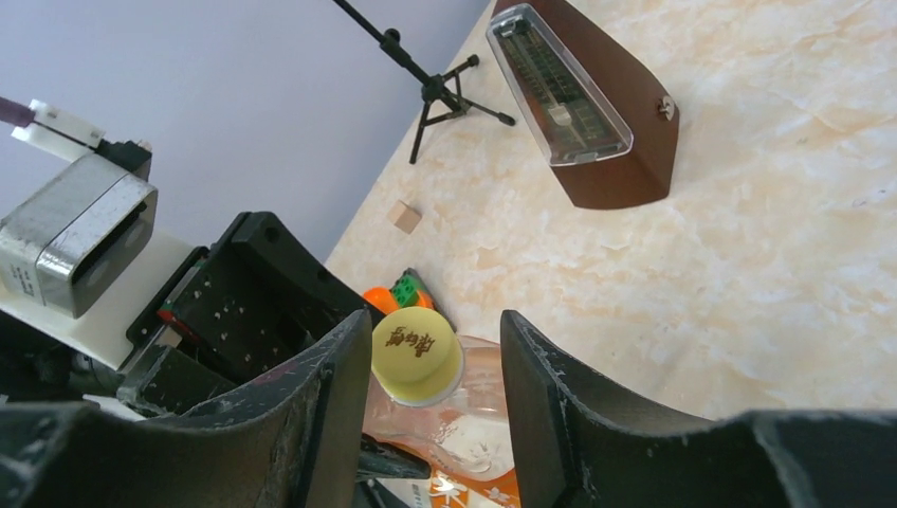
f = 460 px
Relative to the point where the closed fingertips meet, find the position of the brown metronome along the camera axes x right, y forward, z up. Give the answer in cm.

(11.1, 19.0, 13.7)

